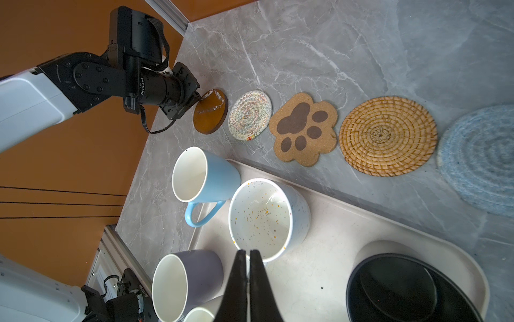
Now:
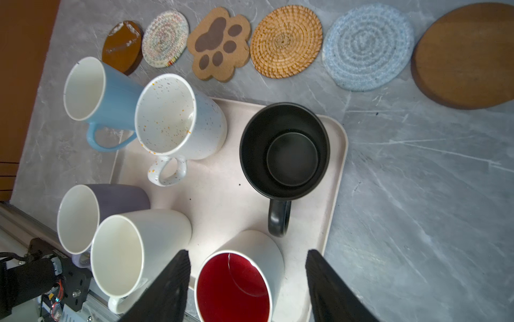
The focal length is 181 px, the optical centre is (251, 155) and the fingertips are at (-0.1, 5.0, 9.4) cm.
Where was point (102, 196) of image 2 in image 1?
[188, 268]
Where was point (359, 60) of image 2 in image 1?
[501, 176]
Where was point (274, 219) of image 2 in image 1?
out of view
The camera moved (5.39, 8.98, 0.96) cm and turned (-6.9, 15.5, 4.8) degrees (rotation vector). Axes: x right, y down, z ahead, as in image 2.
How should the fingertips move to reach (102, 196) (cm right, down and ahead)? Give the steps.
In image 1: (188, 268)
Lens distortion: small
Corrected for the turn = (188, 268) rotated by (6.9, -15.5, -4.8) degrees = (143, 259)
Disparity in y = 259 - 196 = 63 px
Pixels from centre = 259 - 155 = 104 px
Depth = (focal length * move down - pixels from centre * move ahead) / disparity = (181 * 8.98 - 104 * 0.96) / 63 = (1625.38 - 99.84) / 63 = 1525.54 / 63 = 24.2 cm
Right of the camera ≈ -19.9 cm
Down from the camera ≈ 5.1 cm
Offset = (right, down, depth) - fingertips = (-19.9, 5.1, 24.2) - (-0.1, 5.0, 9.4) = (-19.8, 0.1, 14.8) cm
Between the fingers? no
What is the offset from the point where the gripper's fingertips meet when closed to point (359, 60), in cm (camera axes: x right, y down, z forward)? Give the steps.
In image 1: (501, 176)
Lens distortion: small, but non-square pixels can throw off triangulation
Depth by eye ≈ 23.3 cm
Right of the camera ≈ 14.1 cm
Down from the camera ≈ -11.5 cm
Offset = (right, down, depth) - fingertips = (14.1, -11.5, 23.3) - (-0.1, 5.0, 9.4) = (14.2, -16.5, 13.9) cm
Between the fingers? no
